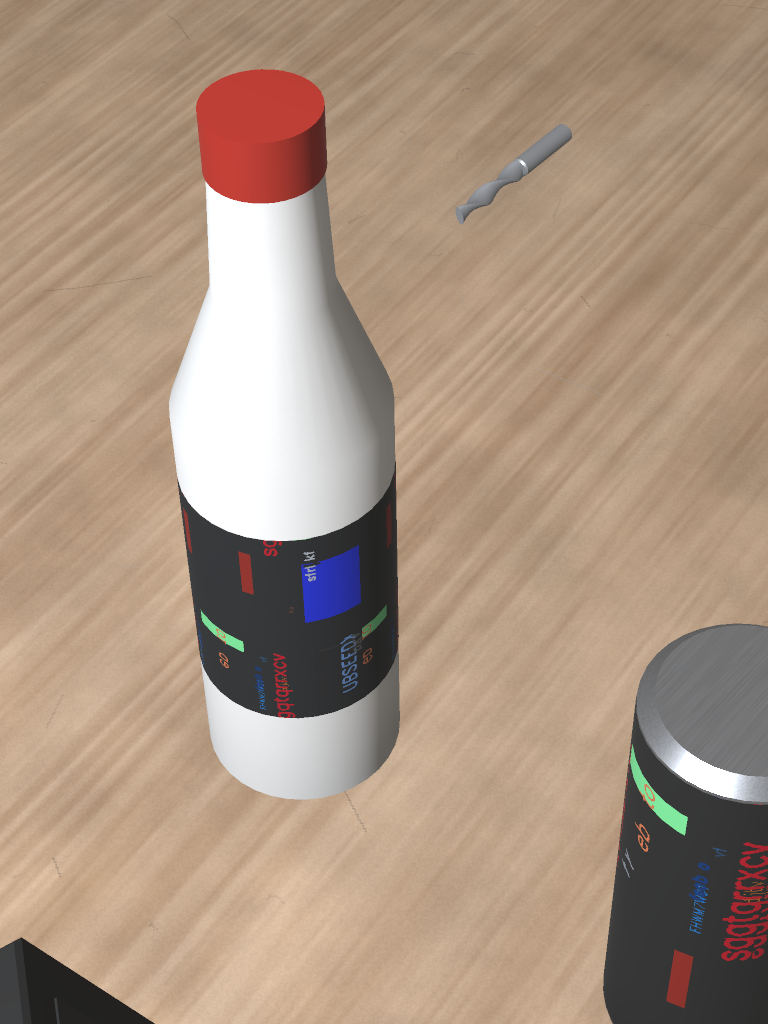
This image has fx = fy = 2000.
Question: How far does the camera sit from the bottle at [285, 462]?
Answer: 510 mm, roughly.

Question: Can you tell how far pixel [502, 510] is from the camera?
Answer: Approximately 695 mm.

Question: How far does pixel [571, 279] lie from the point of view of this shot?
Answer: Depth: 782 mm.

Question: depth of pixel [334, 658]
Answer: Estimated at 566 mm.

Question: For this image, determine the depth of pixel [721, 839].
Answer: Somewhere near 461 mm.

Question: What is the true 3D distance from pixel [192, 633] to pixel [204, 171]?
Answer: I get 222 mm.

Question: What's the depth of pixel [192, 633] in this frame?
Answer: Roughly 658 mm from the viewpoint.

